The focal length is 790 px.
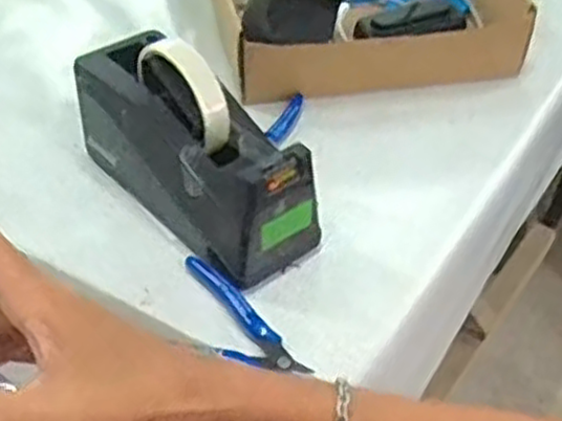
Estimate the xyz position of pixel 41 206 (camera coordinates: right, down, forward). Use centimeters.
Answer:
(-17.9, -0.3, 58.6)

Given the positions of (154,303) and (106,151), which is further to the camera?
(106,151)

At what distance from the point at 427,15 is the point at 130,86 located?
339mm

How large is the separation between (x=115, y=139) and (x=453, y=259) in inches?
10.46

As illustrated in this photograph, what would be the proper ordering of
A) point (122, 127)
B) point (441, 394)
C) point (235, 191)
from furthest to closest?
point (441, 394) > point (122, 127) > point (235, 191)

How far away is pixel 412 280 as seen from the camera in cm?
54.5

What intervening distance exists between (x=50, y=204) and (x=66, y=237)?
0.037m

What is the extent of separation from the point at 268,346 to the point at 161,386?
0.594ft

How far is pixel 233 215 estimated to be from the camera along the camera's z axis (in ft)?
1.659

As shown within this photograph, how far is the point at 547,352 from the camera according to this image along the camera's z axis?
1.446 m

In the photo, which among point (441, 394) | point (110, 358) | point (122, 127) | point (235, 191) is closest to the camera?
point (110, 358)

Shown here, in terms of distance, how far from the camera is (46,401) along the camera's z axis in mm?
302

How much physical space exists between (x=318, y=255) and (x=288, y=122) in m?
0.166

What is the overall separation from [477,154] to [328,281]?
20.6cm

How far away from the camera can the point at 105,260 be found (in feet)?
1.803

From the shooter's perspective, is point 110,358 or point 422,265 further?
point 422,265

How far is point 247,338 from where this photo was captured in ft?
1.630

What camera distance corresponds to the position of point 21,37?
0.767m

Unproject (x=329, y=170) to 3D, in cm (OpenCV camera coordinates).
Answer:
(4.0, -3.3, 64.3)

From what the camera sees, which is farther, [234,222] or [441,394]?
[441,394]

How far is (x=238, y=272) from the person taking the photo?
0.519 metres

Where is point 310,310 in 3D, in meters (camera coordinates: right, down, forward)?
(0.020, 0.067, 0.524)

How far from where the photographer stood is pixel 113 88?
550 millimetres
